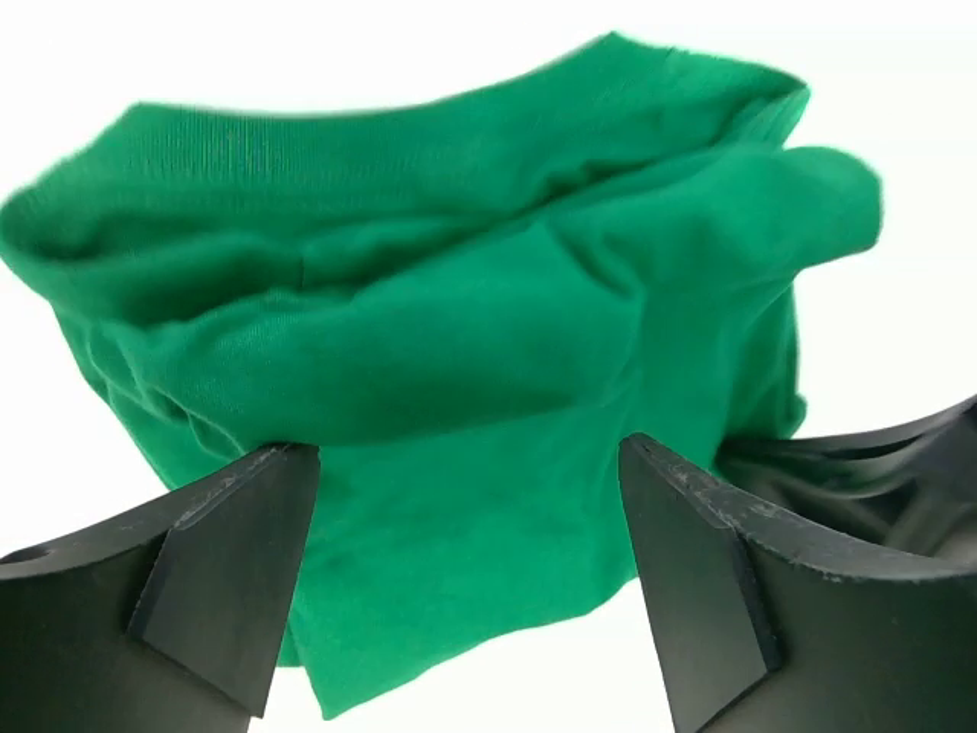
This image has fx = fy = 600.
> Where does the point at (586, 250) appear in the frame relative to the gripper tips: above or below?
above
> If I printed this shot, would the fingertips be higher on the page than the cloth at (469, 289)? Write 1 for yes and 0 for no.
0
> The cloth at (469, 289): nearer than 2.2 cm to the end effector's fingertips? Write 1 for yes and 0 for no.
0
